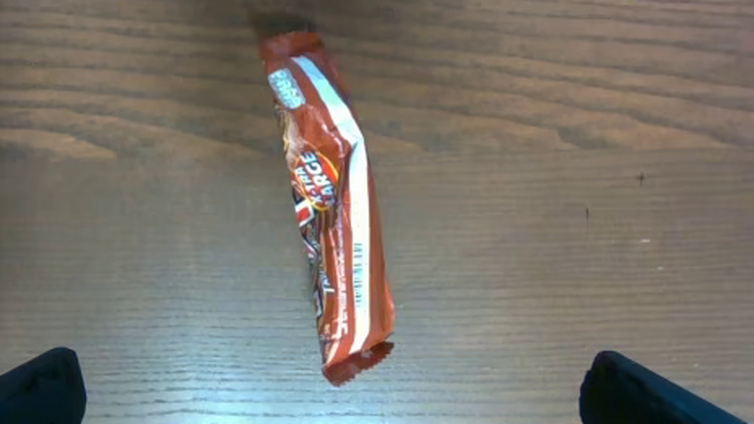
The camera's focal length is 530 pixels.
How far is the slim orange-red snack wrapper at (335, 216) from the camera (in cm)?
27.5
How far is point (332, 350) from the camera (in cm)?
24.4
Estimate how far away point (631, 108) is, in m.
0.302
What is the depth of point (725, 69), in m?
0.308
